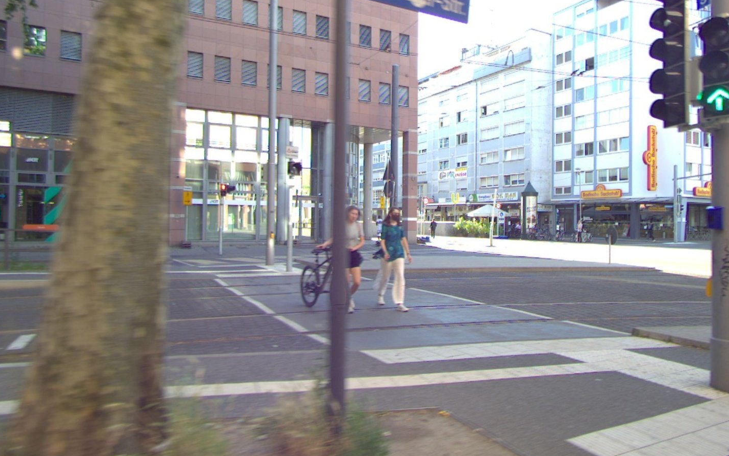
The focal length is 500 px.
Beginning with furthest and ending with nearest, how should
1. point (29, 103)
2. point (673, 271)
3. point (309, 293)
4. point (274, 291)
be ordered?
point (29, 103)
point (673, 271)
point (274, 291)
point (309, 293)

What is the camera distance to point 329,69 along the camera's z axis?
2.94 meters

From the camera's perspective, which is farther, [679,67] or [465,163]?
[465,163]

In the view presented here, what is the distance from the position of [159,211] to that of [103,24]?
0.98 m

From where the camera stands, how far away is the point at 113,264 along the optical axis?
262 centimetres

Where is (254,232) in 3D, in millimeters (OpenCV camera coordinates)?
(-5980, 224, 27665)

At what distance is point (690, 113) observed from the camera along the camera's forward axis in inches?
182

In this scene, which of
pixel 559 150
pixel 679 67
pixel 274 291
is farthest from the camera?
pixel 559 150

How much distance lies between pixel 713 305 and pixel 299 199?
2630cm

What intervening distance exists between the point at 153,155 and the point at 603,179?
5331 centimetres

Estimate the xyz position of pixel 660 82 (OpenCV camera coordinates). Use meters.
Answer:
(2.77, -1.30, 4.63)

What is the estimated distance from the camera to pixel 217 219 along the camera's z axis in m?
23.1

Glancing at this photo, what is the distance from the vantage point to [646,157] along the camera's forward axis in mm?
44620

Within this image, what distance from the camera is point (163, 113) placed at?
109 inches

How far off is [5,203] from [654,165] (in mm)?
48865

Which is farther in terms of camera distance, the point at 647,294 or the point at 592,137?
the point at 592,137

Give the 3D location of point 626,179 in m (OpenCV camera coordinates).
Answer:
(24.94, -4.41, 47.59)

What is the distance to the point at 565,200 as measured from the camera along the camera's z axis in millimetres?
54492

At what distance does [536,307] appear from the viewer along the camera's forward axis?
332 inches

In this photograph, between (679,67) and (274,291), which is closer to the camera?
(679,67)

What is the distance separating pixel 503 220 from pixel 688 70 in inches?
2149

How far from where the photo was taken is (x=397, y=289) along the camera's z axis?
8.73 meters

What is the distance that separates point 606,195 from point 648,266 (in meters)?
35.7
